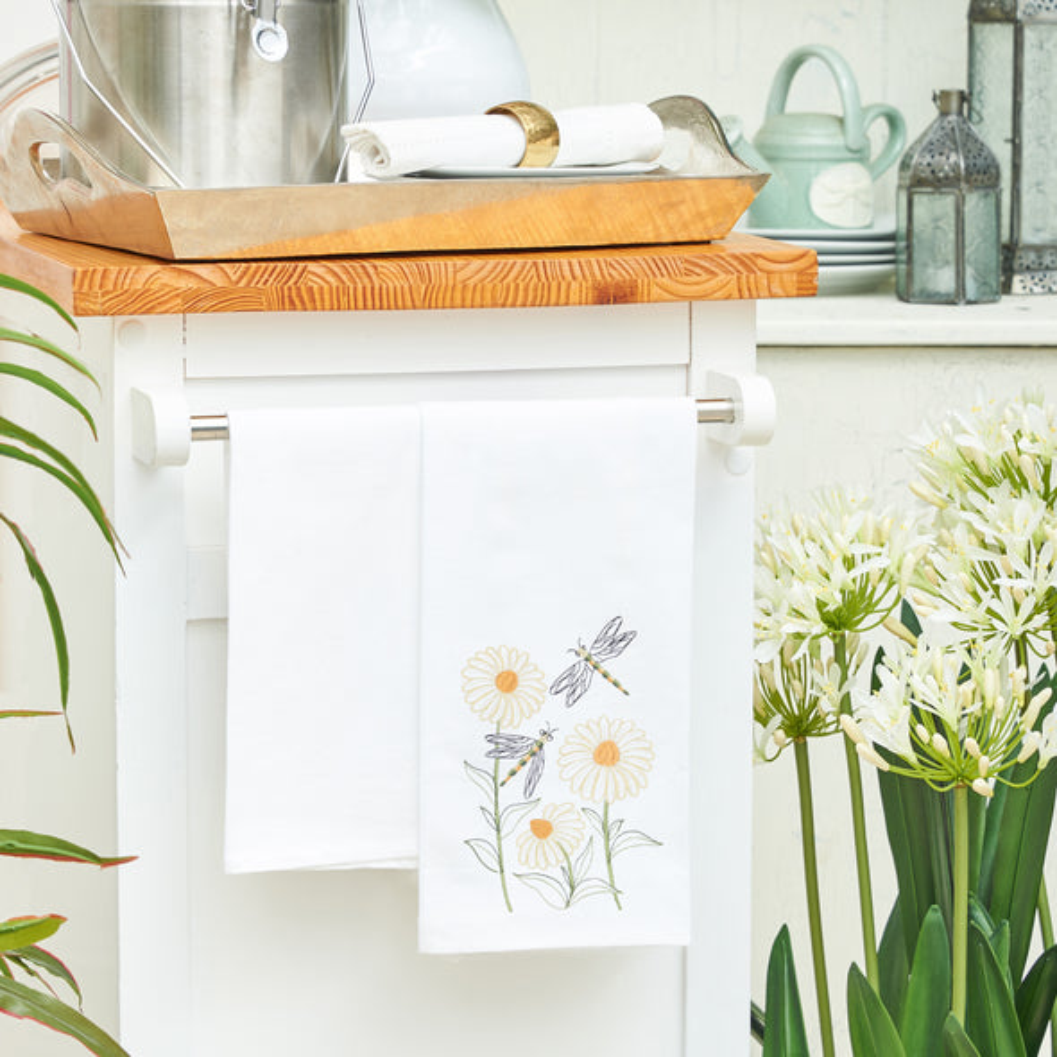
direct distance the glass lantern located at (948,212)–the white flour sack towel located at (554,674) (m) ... 0.9
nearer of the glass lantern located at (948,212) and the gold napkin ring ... gold napkin ring
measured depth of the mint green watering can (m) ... 2.4
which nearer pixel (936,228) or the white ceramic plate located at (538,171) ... white ceramic plate located at (538,171)
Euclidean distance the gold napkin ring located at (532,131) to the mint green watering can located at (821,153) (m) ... 0.8
